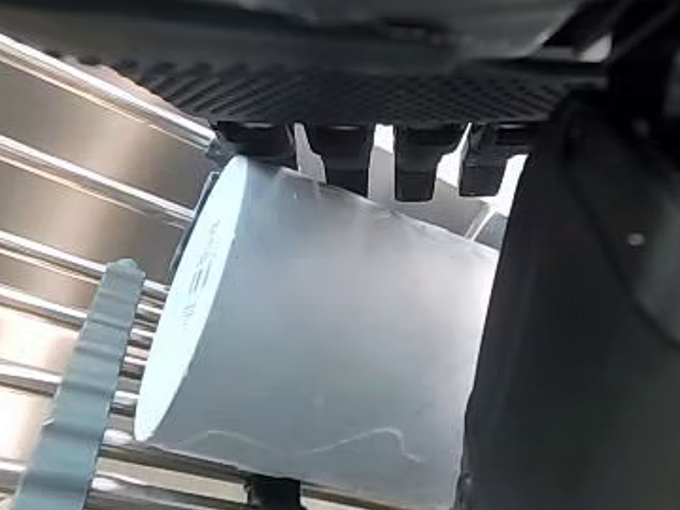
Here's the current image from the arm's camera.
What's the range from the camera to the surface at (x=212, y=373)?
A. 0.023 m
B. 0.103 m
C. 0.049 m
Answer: B
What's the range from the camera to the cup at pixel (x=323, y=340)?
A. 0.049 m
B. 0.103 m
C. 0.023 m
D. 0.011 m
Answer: B
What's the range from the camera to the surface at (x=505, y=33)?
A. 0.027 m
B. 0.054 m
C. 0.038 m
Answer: B
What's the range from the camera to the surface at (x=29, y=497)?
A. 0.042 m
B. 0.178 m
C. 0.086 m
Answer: C
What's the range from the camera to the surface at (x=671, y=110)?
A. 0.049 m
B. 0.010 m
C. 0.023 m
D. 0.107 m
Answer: A
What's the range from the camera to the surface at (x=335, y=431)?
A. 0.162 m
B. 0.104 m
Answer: B
